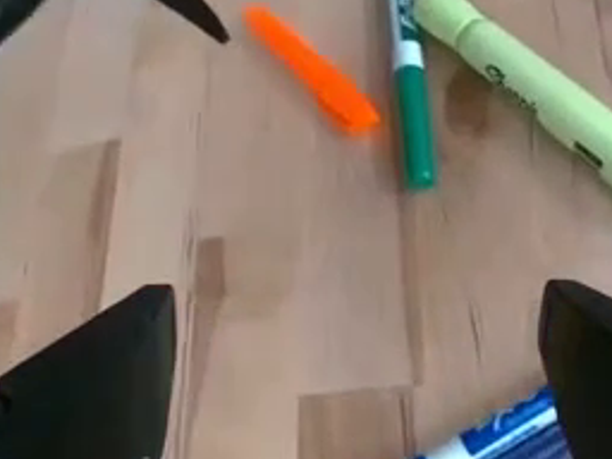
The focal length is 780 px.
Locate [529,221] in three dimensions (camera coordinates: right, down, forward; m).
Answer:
(0.073, -0.003, 0.256)

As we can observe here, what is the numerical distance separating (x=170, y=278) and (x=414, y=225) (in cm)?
10.0

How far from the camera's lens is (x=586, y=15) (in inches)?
10.80

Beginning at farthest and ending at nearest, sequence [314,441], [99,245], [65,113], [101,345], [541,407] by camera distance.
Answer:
[65,113] > [99,245] > [314,441] > [541,407] > [101,345]

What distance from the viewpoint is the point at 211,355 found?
0.942ft

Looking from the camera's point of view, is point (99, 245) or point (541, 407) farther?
point (99, 245)

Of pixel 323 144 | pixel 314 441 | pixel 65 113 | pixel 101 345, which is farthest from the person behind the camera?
pixel 65 113

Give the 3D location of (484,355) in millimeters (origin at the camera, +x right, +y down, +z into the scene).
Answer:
(55, 39, 246)

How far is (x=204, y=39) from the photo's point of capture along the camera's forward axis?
35.0 cm

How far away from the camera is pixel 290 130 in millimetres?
310

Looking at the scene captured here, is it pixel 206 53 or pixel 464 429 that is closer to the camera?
pixel 464 429

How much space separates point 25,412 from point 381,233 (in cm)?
21.4

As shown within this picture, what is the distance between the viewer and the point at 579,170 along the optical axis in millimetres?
255

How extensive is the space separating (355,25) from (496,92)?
71 mm

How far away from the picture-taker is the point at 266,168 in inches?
12.15

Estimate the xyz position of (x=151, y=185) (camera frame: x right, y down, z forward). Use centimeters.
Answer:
(-6.6, -1.9, 33.1)

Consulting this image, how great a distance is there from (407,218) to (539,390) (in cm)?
7.6

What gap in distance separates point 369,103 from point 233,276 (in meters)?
0.083

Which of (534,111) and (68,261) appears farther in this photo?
(68,261)

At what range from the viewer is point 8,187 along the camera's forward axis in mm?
368

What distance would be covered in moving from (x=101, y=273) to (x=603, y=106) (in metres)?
0.204

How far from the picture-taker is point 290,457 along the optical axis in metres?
0.260

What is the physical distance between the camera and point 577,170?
10.03 inches
